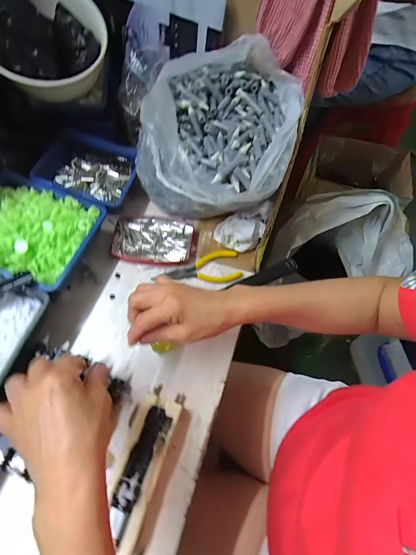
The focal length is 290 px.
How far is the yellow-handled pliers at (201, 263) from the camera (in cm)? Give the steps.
Edges: (166, 276), (238, 254)
Physical size parallel to the image plane ≈ 11.0 cm
Size in pixels = √((238 − 166)² + (276 − 254)²) = 75 px
Depth = focal length × physical size / size in pixels = 290 × 11.0 / 75 = 42.5 cm
